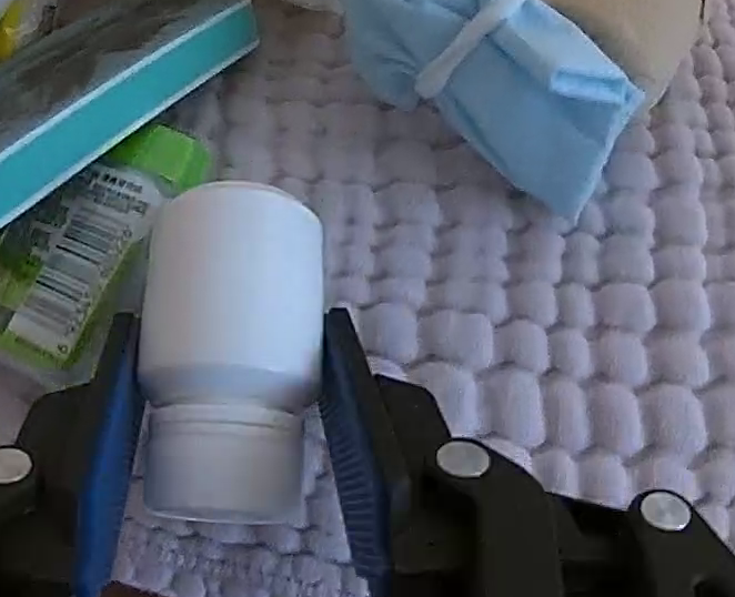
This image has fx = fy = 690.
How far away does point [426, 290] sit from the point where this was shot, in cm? 13.5
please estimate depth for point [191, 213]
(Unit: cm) 11.4
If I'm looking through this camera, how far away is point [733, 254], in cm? 13.2
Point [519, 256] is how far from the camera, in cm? 13.6
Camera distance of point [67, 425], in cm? 8.7
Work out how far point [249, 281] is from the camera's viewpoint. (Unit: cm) 11.1
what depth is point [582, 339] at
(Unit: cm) 12.8
